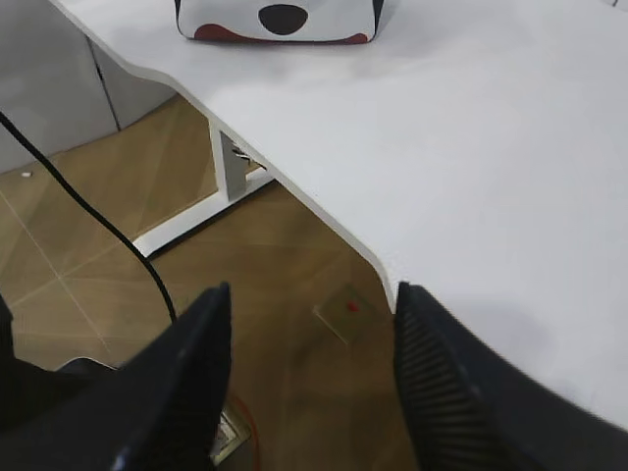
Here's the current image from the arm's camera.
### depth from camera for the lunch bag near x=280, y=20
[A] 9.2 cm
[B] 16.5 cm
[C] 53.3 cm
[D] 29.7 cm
C

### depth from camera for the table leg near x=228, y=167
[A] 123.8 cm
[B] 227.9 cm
A

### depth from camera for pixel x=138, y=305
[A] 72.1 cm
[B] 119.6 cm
B

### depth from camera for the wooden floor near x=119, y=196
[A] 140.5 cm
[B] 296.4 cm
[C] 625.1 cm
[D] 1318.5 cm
A

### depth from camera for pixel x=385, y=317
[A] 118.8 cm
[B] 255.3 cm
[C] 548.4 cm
A

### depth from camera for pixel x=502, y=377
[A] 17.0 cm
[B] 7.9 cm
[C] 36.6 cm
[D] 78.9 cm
B

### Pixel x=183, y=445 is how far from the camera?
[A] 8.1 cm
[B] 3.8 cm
A

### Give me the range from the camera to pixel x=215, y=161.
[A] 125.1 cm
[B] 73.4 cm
A

